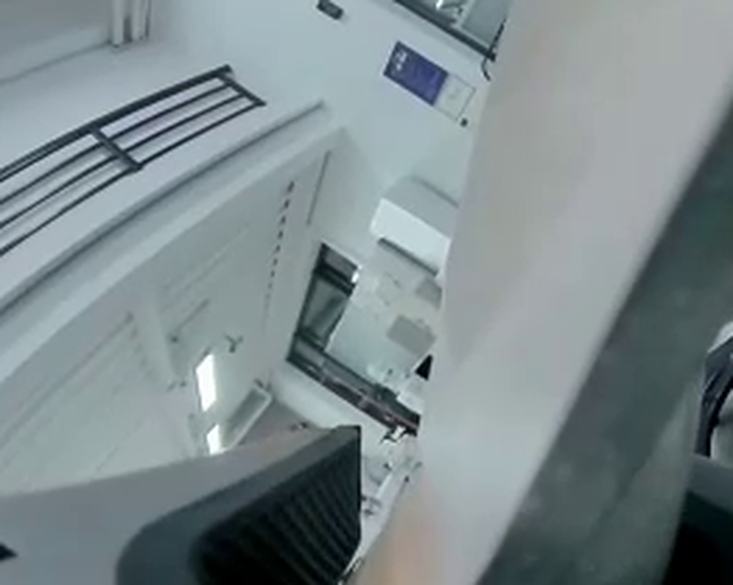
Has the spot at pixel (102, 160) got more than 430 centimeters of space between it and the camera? no
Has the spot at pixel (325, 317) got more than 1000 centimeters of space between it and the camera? no
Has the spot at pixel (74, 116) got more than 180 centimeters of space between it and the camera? yes
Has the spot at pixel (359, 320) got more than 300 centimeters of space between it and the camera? yes
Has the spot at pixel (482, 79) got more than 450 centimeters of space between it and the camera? no
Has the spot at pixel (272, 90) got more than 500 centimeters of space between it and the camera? no
